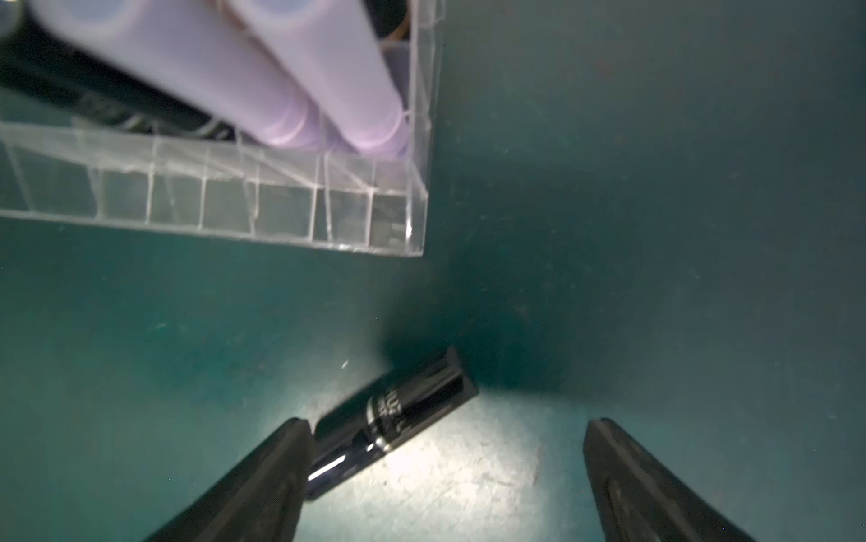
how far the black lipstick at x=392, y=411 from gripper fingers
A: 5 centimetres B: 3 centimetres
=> B: 3 centimetres
